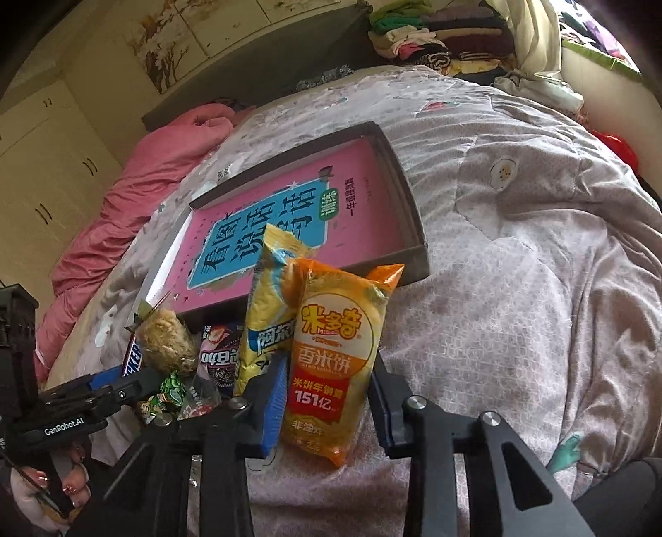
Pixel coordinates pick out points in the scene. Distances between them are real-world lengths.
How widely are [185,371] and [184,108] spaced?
2399 mm

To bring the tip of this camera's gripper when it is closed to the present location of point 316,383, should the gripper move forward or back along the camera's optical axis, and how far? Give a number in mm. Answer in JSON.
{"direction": "back", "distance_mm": 30}

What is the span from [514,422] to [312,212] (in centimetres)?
22.1

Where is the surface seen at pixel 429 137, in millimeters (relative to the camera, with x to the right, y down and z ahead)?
(115, -173, 236)

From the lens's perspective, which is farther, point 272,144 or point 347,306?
point 272,144

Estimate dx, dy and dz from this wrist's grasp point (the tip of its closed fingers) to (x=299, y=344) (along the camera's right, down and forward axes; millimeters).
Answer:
(-13, -14, -28)

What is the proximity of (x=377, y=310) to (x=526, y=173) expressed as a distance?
19.2 centimetres

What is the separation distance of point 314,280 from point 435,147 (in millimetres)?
223

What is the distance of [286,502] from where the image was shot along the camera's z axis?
9.2 cm

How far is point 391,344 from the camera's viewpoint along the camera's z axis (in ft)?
0.43

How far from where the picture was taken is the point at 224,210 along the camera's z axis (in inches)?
12.82

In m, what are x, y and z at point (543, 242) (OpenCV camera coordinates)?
(0.150, -0.032, 0.127)

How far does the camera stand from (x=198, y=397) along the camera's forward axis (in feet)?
0.42

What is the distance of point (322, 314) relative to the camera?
0.323 feet

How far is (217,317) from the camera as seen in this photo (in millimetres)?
169

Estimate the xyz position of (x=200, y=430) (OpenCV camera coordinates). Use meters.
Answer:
(-0.041, 0.046, 0.065)

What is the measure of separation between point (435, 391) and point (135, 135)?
9.658ft

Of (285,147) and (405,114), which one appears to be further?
(285,147)

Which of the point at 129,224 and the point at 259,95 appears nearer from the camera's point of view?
the point at 129,224

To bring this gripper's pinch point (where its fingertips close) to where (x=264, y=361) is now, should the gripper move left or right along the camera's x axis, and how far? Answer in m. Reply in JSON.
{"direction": "left", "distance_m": 0.030}

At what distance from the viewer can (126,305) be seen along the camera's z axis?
311 mm

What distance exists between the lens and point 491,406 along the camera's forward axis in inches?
3.44

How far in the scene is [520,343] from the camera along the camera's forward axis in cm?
9.4

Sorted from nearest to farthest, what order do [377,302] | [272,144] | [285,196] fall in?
[377,302] → [285,196] → [272,144]

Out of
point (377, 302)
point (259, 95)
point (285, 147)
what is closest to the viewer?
point (377, 302)

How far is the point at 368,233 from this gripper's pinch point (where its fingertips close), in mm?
99

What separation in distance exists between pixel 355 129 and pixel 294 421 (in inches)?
11.89
